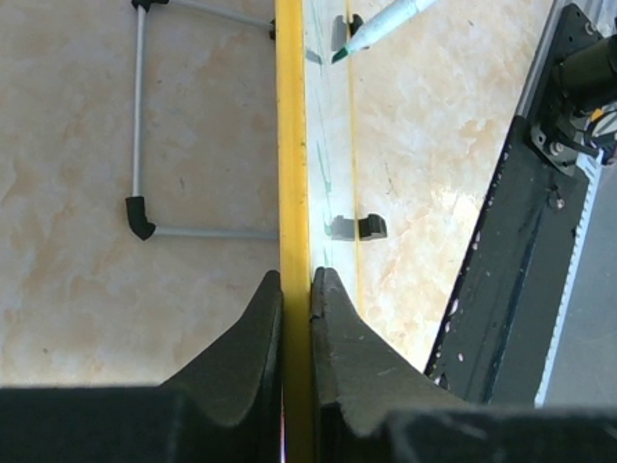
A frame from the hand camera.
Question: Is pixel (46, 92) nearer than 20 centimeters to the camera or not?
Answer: No.

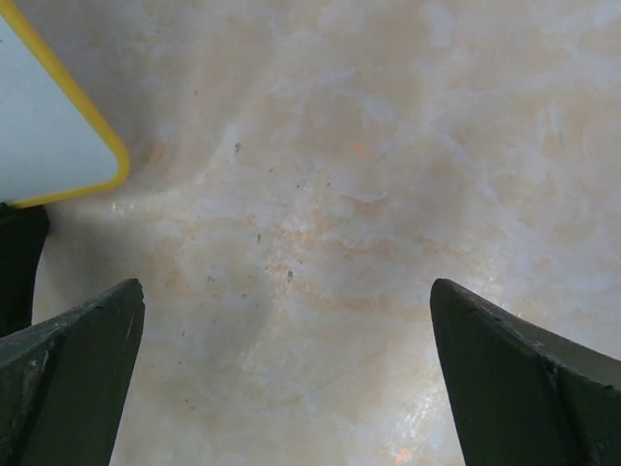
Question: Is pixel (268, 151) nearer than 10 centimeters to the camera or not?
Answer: No.

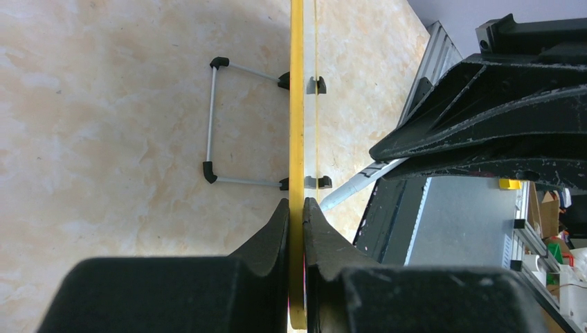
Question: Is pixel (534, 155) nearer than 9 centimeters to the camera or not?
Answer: No.

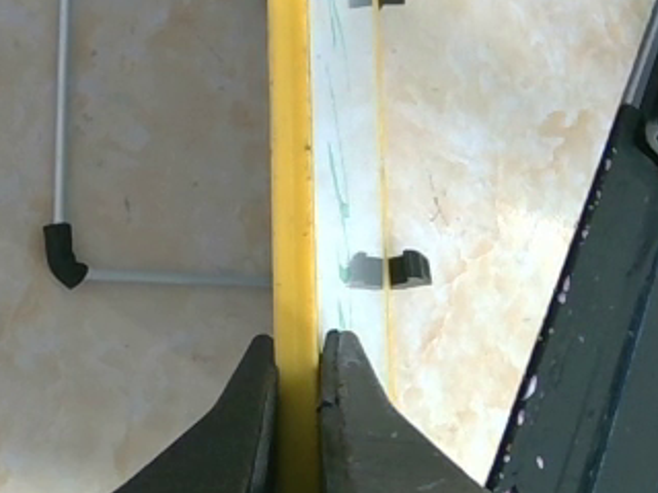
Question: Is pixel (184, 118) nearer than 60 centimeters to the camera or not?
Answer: Yes.

